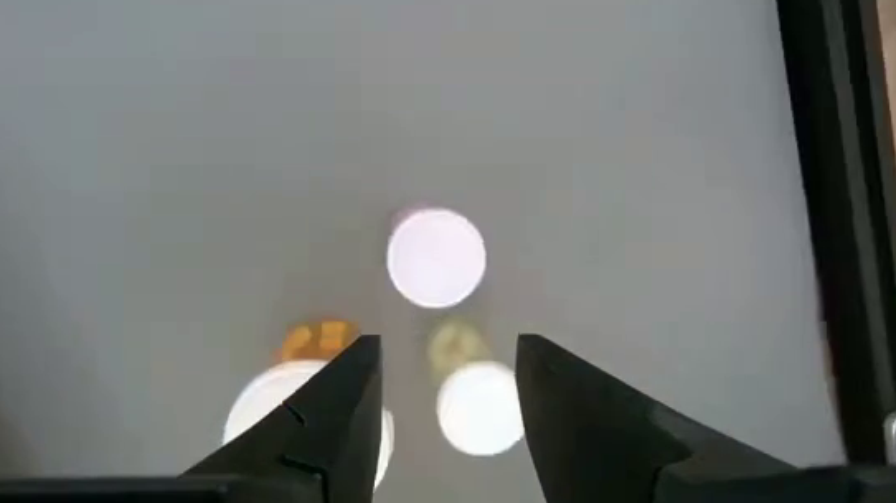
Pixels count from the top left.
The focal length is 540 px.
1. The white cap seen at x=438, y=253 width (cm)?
Maybe 2.7 cm.
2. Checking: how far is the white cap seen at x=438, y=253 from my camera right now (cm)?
Looks like 14.5 cm.
